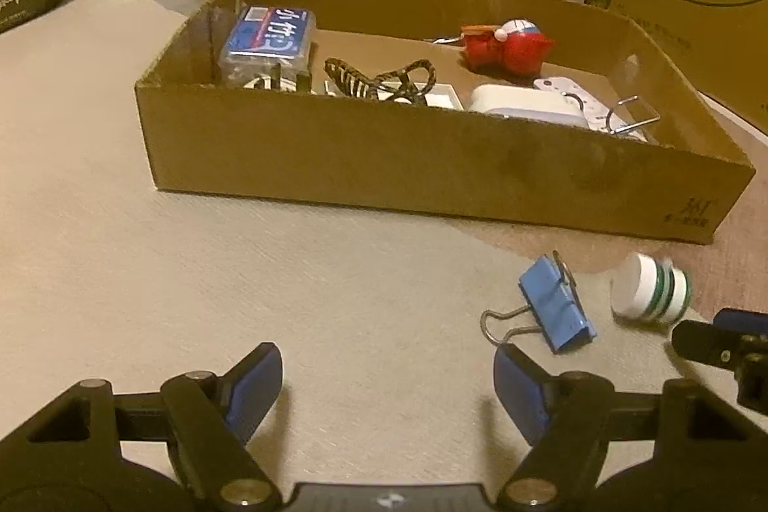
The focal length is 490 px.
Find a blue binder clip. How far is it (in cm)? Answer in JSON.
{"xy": [549, 289], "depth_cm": 21.0}
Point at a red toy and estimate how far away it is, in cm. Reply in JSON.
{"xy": [517, 48], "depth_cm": 34.3}
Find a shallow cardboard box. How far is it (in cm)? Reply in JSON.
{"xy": [212, 139], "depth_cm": 21.1}
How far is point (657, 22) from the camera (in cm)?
44.2
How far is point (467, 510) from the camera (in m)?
0.06
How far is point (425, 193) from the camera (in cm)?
23.8
